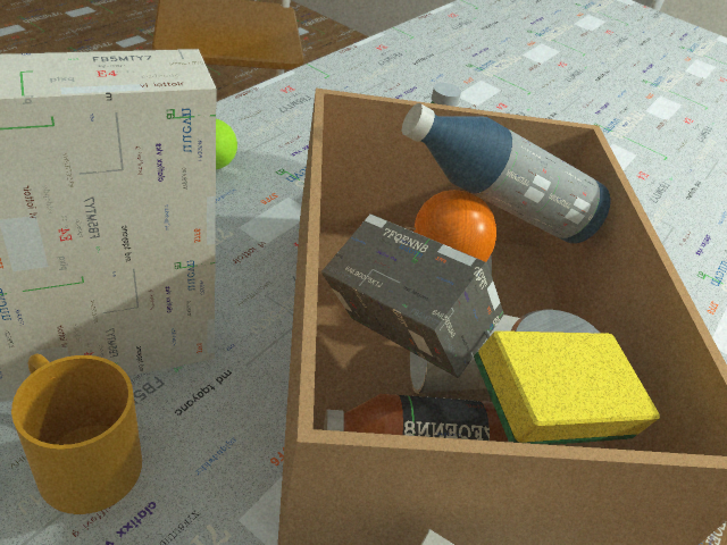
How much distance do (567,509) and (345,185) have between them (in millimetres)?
417

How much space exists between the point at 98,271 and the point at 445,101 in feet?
1.30

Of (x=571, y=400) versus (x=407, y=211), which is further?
(x=407, y=211)

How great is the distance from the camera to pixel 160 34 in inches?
76.03

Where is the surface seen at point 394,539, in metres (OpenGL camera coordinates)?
(0.022, -0.186, -0.455)

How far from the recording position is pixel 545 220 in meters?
0.62

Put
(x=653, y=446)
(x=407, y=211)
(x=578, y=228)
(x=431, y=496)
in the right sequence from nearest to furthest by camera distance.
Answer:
(x=431, y=496)
(x=653, y=446)
(x=578, y=228)
(x=407, y=211)

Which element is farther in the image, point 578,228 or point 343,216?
point 343,216

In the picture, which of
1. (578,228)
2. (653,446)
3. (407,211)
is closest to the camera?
(653,446)

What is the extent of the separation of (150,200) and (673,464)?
0.38 metres

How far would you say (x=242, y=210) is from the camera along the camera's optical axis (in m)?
0.76

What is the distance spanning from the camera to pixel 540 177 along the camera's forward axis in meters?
0.59

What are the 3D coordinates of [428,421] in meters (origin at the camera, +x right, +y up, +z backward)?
(0.051, -0.118, -0.515)

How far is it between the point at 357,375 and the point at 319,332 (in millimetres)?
61

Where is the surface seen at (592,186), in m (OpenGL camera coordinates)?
(0.217, 0.081, -0.620)

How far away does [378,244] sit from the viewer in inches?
20.82

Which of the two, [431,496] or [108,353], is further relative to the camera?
[108,353]

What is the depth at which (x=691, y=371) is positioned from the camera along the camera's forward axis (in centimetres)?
48.7

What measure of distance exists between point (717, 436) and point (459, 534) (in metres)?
0.19

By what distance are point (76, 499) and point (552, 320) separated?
391mm

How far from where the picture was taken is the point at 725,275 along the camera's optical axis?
32.36 inches

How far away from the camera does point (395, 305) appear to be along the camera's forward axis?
1.599 feet

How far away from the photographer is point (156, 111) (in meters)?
0.41
